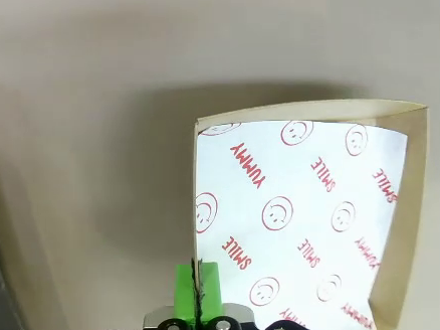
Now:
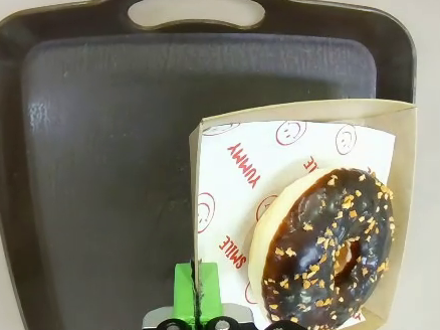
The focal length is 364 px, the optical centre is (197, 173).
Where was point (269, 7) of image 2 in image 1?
out of view
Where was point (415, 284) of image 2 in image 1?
out of view
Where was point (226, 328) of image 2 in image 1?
on the gripper
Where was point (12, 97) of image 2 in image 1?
out of view
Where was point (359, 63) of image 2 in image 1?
out of view
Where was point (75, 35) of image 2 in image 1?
out of view
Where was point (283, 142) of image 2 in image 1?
moved
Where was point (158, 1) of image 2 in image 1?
out of view
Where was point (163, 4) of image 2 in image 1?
out of view
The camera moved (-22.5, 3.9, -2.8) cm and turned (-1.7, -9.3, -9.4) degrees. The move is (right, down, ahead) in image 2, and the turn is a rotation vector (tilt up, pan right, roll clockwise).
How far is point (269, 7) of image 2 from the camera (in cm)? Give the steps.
In image 1: out of view, so can't triangulate
Estimated depth: about 20.2 cm
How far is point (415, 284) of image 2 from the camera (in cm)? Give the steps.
In image 1: out of view, so can't triangulate
Estimated depth: about 27.0 cm
